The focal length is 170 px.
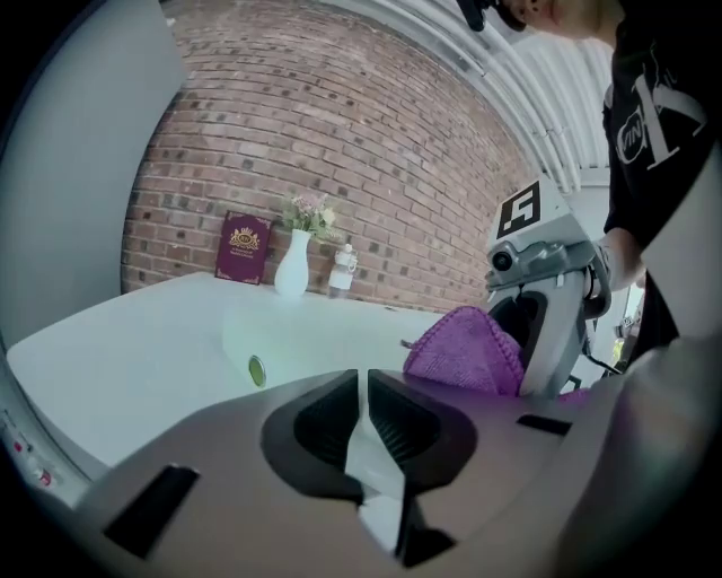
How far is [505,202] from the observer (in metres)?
0.141

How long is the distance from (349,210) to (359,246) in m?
0.149

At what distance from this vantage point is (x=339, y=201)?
615 millimetres

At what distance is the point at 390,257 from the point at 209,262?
72.4 cm

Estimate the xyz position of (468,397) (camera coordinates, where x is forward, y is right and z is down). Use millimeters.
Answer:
(61, 48, 50)

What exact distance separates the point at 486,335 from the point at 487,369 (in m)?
0.018

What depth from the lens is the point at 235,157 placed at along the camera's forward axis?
441mm

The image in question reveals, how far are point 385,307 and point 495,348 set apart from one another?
0.645m

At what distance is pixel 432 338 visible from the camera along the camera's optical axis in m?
0.078

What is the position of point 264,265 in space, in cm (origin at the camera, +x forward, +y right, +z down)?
(56.3, -34.6, -7.1)

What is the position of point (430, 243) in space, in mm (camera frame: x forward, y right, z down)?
(810, 349, -213)

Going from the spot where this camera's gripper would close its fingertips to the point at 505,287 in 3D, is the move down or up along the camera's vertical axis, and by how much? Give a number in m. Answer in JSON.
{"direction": "up", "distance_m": 0.052}

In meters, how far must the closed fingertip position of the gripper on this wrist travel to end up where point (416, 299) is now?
0.791

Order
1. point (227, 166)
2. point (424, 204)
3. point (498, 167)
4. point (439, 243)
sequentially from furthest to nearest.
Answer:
point (498, 167) > point (439, 243) > point (424, 204) > point (227, 166)

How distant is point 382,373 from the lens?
100mm

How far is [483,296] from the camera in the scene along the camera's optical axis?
108.3cm

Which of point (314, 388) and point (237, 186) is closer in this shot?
point (314, 388)

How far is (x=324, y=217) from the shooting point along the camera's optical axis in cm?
47.6

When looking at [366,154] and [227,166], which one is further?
[366,154]

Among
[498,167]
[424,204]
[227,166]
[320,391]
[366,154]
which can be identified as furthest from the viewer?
[498,167]

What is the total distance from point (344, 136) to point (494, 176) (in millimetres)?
1107

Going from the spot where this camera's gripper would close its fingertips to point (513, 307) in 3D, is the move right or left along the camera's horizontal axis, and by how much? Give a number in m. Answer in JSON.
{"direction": "right", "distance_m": 0.117}

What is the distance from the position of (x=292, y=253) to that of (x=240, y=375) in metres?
0.393

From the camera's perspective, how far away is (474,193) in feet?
2.834

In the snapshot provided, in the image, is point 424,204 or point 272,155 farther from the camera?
point 424,204

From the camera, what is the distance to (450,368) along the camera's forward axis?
0.068m

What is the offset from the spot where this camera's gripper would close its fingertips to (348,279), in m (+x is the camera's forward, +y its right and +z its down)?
(0.497, -0.054, -0.076)
